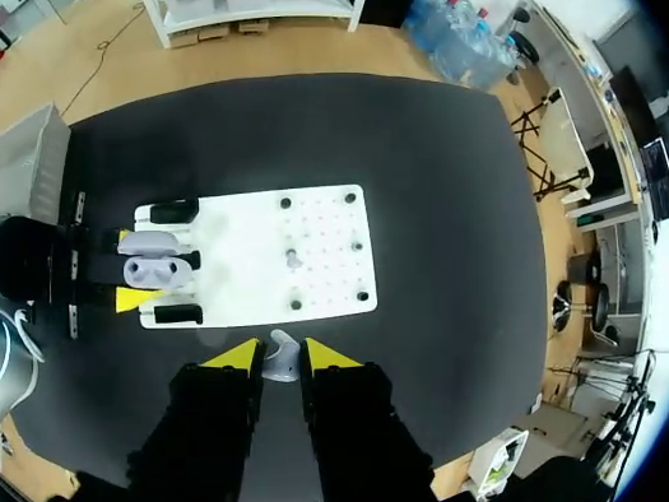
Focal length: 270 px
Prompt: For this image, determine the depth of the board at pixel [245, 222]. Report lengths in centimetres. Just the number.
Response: 30.3

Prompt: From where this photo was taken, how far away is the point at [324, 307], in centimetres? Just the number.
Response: 31.3

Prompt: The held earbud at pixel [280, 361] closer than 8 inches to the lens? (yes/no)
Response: Yes.

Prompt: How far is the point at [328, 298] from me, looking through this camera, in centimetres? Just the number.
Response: 31.5

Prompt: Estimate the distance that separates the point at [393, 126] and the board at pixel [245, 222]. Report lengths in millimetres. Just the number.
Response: 256

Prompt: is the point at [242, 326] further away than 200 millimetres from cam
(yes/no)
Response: Yes.

